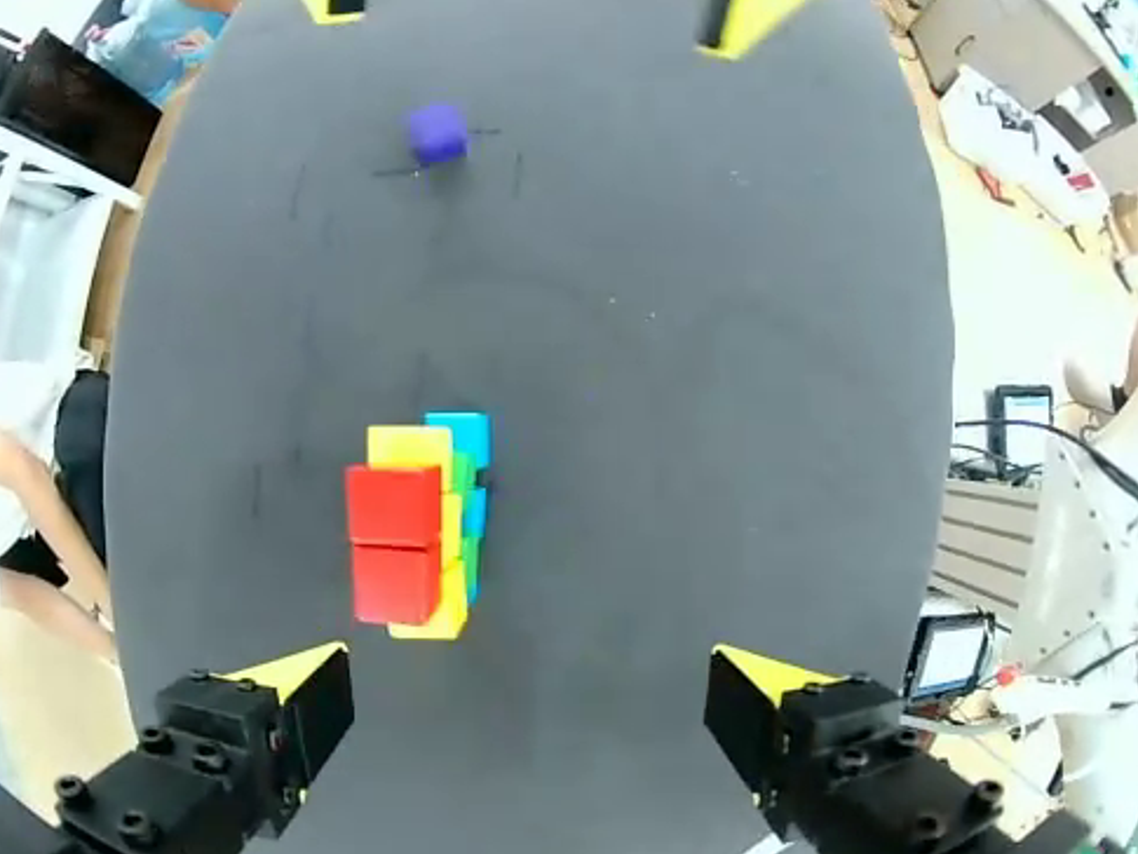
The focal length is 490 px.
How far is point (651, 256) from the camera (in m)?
0.280
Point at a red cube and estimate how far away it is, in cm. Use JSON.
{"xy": [397, 580], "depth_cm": 18.3}
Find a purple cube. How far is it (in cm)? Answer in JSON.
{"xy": [439, 132], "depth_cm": 25.8}
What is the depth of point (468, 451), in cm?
25.9
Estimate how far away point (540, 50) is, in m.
0.272
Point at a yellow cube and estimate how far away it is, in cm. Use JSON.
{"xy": [397, 449], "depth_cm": 21.0}
